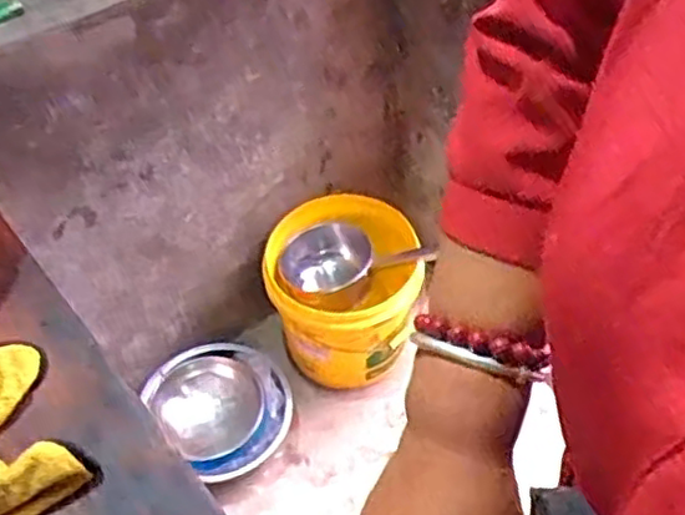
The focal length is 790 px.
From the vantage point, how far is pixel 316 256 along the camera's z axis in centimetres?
144.2

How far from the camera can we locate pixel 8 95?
0.917m

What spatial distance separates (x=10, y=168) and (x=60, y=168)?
0.215 feet

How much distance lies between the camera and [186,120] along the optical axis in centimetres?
112.4

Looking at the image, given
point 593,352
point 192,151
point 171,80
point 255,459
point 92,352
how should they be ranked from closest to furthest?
point 593,352
point 92,352
point 171,80
point 192,151
point 255,459

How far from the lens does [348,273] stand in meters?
1.465

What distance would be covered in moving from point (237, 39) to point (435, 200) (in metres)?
0.569

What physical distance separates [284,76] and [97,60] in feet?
1.036

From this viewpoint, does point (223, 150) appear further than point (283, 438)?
No

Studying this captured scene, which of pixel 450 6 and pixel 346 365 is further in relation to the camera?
pixel 346 365

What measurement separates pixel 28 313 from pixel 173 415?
0.776 m

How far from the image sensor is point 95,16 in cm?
92.6

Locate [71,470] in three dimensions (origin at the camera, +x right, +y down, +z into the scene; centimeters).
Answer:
(-17.8, 14.0, 51.5)

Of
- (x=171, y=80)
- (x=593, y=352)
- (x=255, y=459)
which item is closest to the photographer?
(x=593, y=352)

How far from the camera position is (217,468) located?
1.285 meters

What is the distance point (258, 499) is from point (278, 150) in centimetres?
58.2

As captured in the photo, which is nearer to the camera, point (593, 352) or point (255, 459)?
point (593, 352)

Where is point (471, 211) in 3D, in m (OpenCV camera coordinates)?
(0.060, -0.021, 0.368)

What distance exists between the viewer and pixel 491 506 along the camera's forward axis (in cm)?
35.7

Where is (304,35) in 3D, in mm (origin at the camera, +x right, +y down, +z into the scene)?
(-56, -328, 1175)

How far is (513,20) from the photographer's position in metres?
0.349

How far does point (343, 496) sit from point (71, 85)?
0.790m

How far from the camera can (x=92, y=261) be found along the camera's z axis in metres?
1.171
